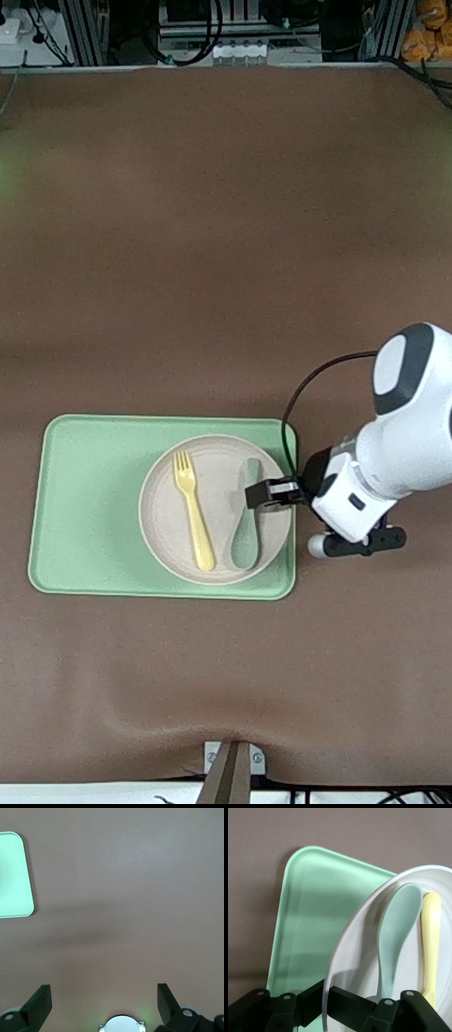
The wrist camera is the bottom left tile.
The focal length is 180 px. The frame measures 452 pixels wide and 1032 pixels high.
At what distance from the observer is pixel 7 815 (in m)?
0.553

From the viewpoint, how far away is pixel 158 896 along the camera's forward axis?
0.599 m

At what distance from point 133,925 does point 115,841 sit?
0.909 feet

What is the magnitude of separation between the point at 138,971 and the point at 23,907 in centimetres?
46.5

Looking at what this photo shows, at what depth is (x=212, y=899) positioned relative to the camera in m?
0.597

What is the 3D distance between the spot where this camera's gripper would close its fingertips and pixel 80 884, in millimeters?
477

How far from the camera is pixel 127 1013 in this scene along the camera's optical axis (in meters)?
0.708

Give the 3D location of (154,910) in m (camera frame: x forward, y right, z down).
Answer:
(0.610, 0.145, -0.032)

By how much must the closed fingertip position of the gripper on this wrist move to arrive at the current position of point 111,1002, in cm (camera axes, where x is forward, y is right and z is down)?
(53.4, 0.6, 26.0)

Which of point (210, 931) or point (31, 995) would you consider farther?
point (31, 995)

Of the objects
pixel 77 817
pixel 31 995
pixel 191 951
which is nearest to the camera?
pixel 77 817

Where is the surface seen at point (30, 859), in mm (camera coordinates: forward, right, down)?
(581, -260, -193)

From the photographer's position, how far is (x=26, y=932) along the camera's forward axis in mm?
638

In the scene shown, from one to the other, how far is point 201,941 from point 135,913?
257 mm

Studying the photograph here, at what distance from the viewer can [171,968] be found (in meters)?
0.659

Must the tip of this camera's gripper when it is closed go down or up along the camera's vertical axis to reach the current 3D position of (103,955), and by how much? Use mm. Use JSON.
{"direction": "down", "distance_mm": 68}

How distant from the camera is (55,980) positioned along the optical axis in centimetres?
68.0

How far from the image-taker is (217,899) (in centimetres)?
59.6

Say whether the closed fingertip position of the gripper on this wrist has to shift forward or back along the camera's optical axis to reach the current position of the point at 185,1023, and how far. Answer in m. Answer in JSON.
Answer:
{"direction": "back", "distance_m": 0.070}

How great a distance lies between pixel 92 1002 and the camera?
0.700 m

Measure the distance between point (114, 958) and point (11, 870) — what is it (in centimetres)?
45.0

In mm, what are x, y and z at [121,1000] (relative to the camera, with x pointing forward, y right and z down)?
(696, 35, 314)

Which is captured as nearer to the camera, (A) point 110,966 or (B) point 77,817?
(B) point 77,817

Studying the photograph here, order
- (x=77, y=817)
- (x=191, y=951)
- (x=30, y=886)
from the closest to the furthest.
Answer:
(x=77, y=817) < (x=30, y=886) < (x=191, y=951)

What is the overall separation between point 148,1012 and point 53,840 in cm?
71.3

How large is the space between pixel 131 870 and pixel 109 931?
0.715 feet

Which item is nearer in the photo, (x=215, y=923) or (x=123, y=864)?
(x=123, y=864)
